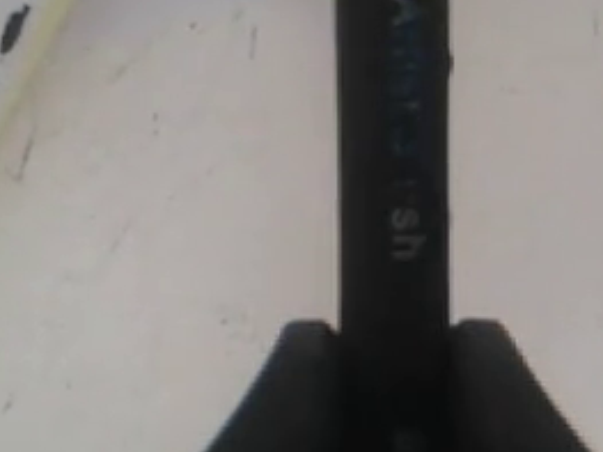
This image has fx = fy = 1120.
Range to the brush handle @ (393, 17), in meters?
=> 0.099 m.
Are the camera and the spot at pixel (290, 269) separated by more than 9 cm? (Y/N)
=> Y.
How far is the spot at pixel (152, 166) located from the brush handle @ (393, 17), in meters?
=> 0.088 m.
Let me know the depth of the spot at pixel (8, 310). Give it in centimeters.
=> 18.8 cm.
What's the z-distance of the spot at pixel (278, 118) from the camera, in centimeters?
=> 18.0 cm.
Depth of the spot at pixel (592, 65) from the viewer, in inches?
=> 7.2 in.
